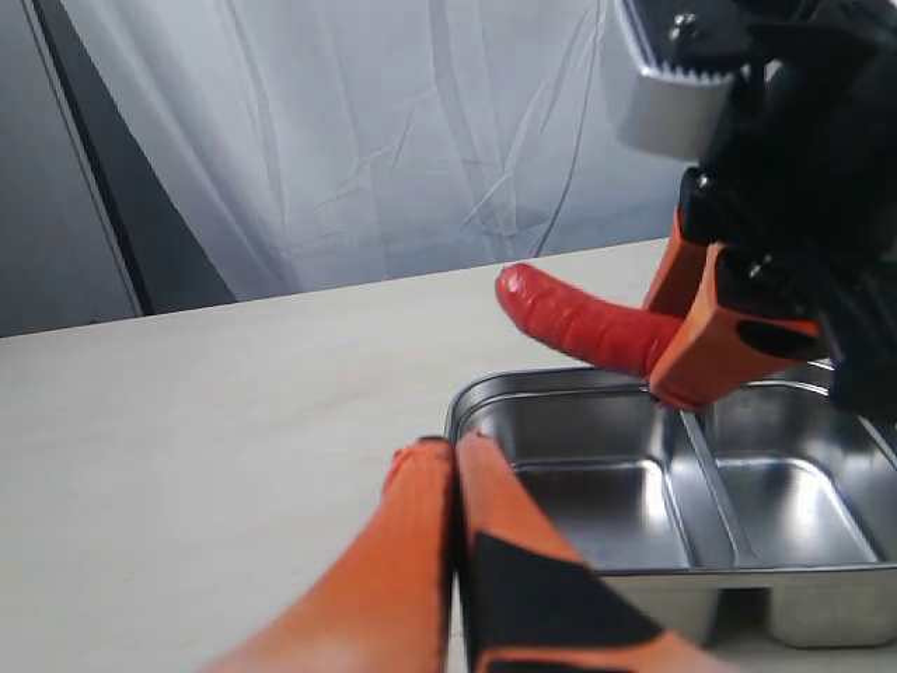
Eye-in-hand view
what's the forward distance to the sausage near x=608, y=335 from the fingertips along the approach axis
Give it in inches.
about 4.5 in
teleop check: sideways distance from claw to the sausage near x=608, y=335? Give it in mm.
53 mm to the right
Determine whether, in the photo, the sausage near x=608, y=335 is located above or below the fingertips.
above
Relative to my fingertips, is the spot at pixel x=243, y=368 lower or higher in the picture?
higher
